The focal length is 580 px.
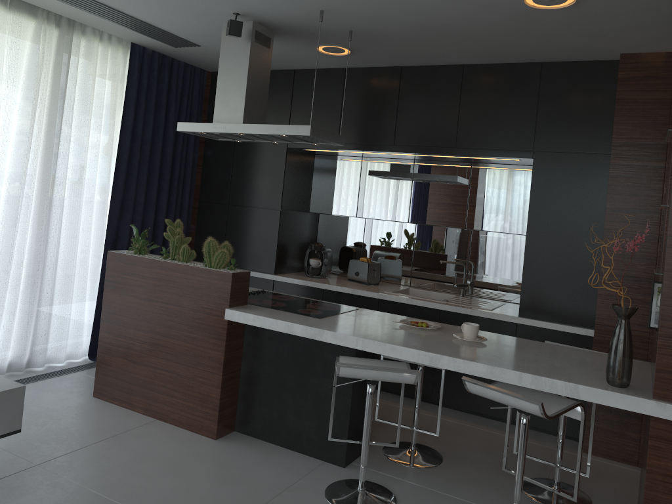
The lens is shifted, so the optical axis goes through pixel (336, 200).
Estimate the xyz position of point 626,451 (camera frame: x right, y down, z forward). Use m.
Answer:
(1.78, 1.55, 3.56)

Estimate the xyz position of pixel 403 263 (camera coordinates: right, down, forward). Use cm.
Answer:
(61, 56, 517)

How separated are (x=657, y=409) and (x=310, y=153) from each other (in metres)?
3.65

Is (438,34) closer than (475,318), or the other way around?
(438,34)

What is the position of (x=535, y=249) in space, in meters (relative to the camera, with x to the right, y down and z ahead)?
(1.38, 0.34, 4.01)

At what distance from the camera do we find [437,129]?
439cm

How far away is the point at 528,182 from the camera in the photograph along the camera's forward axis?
452 cm

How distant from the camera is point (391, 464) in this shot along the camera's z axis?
323 centimetres

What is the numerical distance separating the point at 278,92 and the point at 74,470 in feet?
10.8

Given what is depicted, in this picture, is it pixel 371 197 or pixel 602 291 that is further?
pixel 371 197

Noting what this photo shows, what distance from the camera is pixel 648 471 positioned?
2311 mm

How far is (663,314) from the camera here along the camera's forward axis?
2.32 meters

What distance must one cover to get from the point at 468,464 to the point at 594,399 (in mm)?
1207

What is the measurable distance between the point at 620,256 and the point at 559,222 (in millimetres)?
455

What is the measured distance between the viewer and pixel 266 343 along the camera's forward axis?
340 centimetres

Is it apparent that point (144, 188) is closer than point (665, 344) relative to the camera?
No

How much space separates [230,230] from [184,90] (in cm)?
133

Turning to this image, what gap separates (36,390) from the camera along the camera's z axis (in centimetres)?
383

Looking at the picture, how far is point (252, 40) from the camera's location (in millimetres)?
3784

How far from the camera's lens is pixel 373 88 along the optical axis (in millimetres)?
4659

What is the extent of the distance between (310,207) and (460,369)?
2979 mm

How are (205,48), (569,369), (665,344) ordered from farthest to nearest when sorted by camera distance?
1. (205,48)
2. (569,369)
3. (665,344)

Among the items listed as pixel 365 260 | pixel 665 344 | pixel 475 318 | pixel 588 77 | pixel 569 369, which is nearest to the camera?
pixel 665 344
